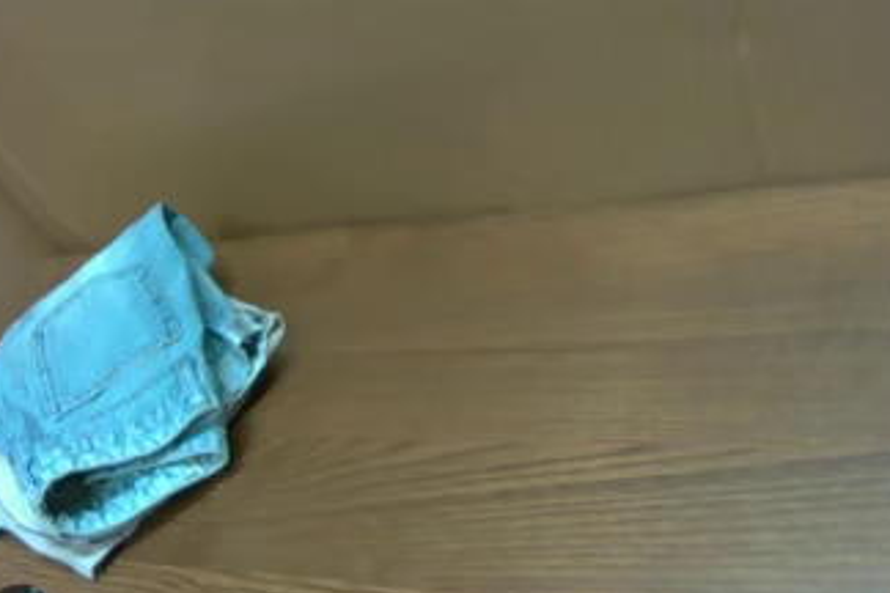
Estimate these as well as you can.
the denim at (111, 385) width, estimated: 23 cm
the denim at (111, 385) camera distance: 77 cm
